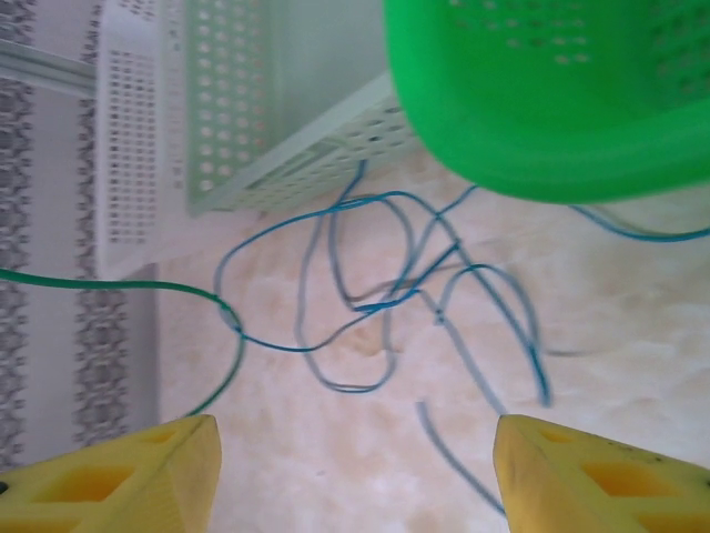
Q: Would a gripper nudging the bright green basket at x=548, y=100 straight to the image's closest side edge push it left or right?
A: Right.
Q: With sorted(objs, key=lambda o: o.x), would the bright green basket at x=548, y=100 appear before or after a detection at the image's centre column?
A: After.
